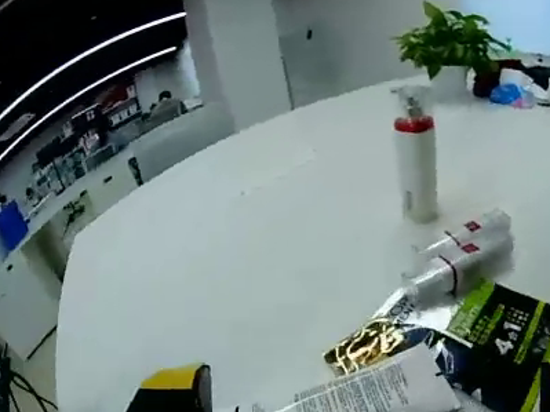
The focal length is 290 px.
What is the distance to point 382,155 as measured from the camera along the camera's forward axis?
1.757 ft

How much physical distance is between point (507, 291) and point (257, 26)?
297.0cm

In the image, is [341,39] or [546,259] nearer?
[546,259]

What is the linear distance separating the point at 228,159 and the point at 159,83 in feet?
19.08

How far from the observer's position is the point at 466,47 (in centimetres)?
69.2

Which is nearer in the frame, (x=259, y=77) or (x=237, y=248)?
(x=237, y=248)

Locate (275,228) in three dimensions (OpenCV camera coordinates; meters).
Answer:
(0.000, 0.031, 0.420)

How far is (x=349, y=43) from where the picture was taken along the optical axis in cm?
259.2

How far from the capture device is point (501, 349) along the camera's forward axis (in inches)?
5.91

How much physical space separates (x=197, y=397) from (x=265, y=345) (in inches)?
7.31

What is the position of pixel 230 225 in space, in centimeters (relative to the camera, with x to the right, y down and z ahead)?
(-7.3, 3.0, 47.4)

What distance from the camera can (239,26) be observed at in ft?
7.89

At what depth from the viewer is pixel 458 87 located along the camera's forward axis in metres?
0.82

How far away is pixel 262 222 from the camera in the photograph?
44.7 cm

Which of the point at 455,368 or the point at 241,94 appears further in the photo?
the point at 241,94

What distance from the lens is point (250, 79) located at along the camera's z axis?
2.68 meters

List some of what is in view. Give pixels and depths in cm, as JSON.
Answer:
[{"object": "dark green sachet", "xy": [505, 335], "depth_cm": 15.8}, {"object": "white table", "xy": [243, 236], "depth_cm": 43.0}, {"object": "potted plant", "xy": [452, 40], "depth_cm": 73.5}, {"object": "gold foil sachet", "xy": [374, 341], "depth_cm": 20.4}, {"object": "pump bottle", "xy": [415, 160], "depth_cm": 28.7}, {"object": "white tube", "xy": [339, 409], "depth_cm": 15.4}]

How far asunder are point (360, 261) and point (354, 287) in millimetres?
39
